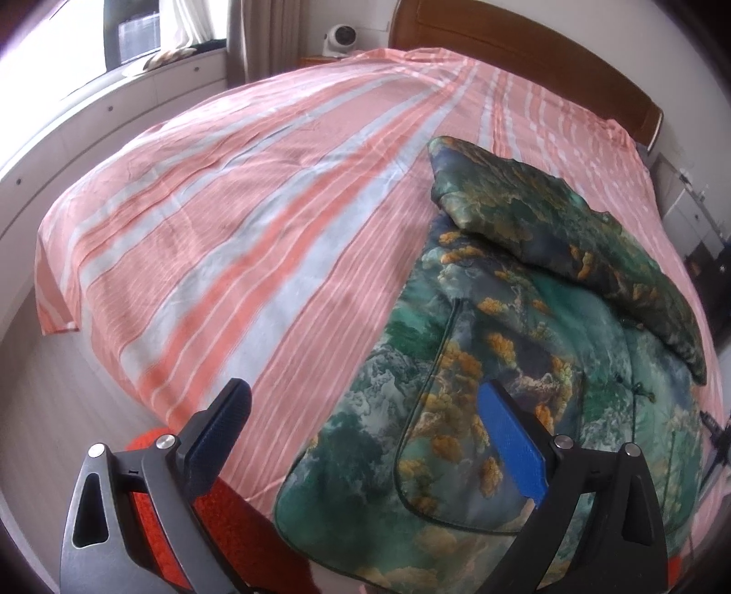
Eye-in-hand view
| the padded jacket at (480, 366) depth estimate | 6.2 in |
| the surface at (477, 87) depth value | 35.6 in |
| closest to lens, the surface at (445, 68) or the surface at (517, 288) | The surface at (517, 288) |
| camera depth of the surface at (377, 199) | 10.7 in |
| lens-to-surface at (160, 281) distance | 7.2 in |
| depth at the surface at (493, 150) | 17.3 in |
